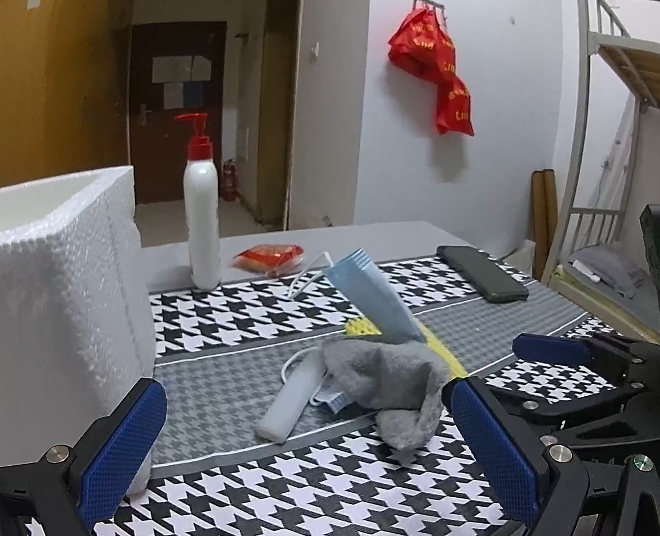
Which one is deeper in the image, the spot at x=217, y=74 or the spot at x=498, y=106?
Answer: spot at x=217, y=74
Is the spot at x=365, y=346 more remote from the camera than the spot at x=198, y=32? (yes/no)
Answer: No.
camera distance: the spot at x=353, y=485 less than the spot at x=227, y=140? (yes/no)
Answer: Yes.
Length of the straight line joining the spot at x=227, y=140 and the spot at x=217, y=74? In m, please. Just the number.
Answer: 0.77
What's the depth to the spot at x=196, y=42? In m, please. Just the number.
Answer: 2.92
